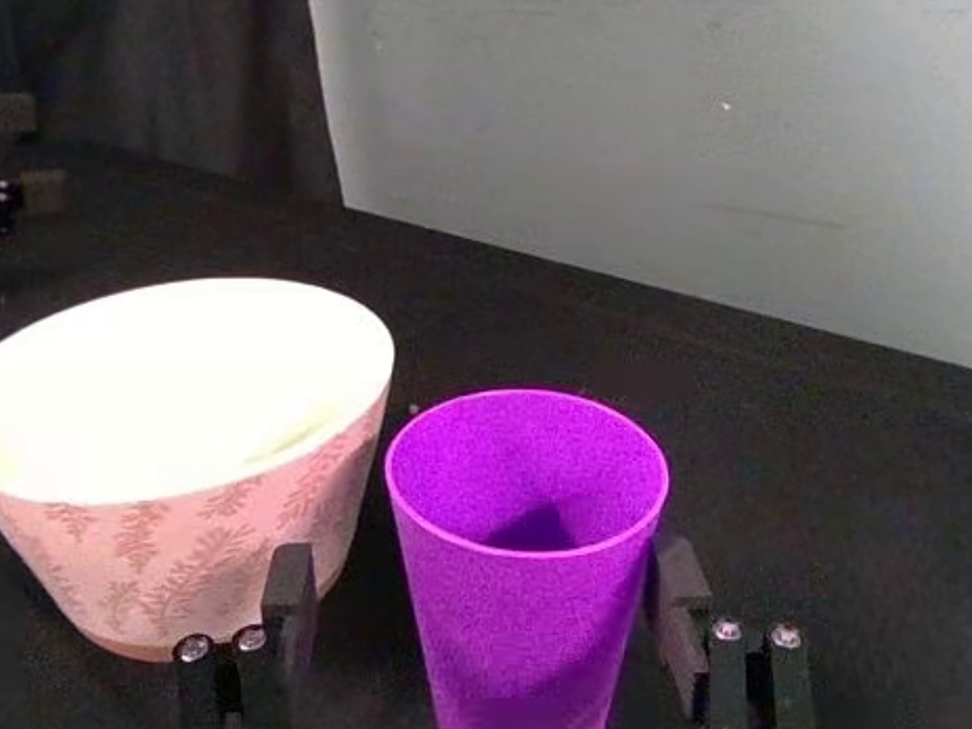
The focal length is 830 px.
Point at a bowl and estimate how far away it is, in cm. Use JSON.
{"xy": [156, 451], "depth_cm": 30.9}
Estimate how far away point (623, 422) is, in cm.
20.3
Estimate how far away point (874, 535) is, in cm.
28.6
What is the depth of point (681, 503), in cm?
30.8
